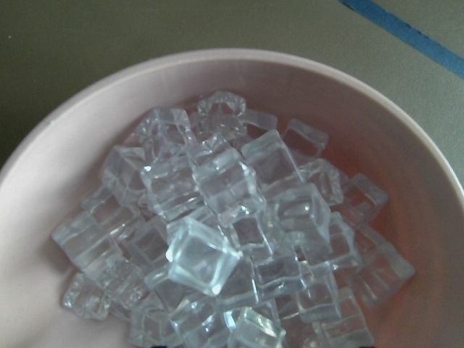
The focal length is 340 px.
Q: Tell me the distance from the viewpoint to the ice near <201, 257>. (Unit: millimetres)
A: 130
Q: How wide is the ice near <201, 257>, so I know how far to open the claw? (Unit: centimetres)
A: 2.7
